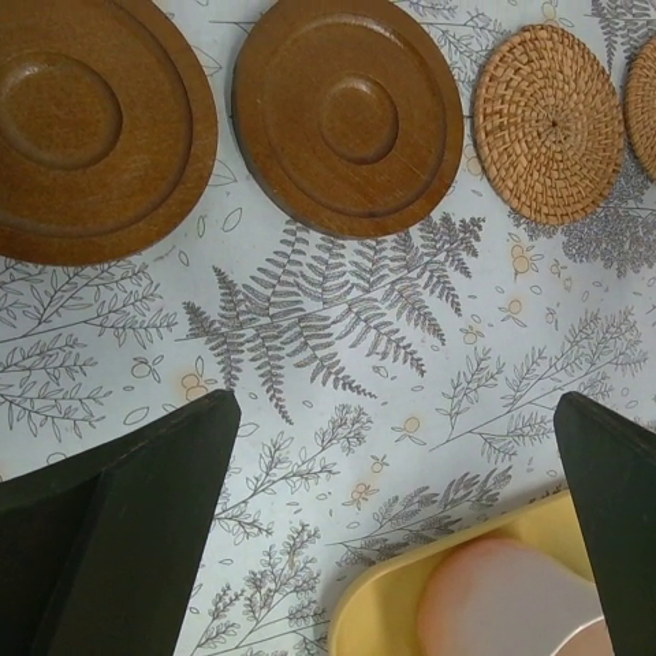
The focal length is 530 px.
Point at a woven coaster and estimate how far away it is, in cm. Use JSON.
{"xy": [548, 119], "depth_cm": 29.1}
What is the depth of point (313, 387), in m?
0.25
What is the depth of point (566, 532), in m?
0.33
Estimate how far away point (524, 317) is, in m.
0.30
